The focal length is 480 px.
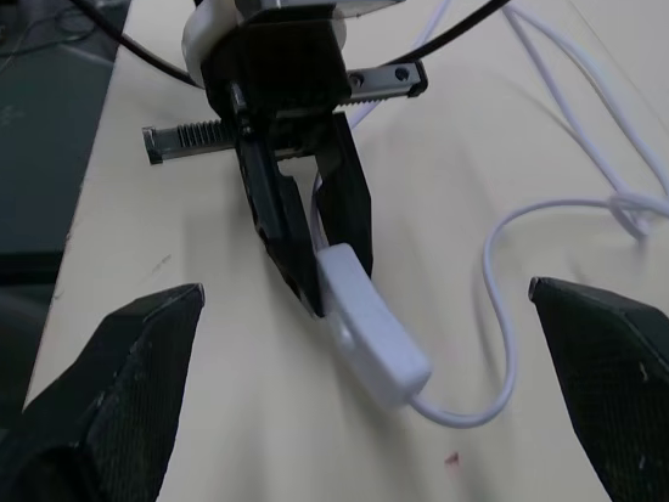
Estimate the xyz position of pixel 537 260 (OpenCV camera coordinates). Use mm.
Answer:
(107, 5, 257)

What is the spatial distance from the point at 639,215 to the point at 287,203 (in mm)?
229

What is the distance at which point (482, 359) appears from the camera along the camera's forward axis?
0.219 m

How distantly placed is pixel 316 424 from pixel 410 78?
14.8 cm

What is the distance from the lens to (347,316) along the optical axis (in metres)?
0.145

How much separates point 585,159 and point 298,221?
227mm

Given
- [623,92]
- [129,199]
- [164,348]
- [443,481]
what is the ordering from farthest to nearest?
[623,92] → [129,199] → [443,481] → [164,348]

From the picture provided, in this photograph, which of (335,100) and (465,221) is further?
(465,221)

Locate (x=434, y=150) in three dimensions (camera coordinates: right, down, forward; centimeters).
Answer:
(6.1, -6.1, 29.4)

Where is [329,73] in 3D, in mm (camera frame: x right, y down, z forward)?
(-2, -63, 170)

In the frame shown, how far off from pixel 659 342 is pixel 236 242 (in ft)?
0.634

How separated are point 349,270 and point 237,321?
0.257 feet

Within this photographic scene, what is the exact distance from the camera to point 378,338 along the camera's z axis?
14.1 centimetres

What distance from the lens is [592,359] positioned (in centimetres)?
8.2

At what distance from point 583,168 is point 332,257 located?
21.7 cm

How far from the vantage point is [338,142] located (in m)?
0.184

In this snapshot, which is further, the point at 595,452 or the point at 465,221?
the point at 465,221

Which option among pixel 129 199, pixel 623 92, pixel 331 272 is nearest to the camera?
pixel 331 272

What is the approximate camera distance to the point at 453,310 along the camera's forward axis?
232 millimetres

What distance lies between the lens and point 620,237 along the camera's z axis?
27.5cm

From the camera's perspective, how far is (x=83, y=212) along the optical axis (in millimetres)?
238

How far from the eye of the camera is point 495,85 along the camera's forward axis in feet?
1.106

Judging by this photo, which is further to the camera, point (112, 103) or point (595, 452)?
point (112, 103)
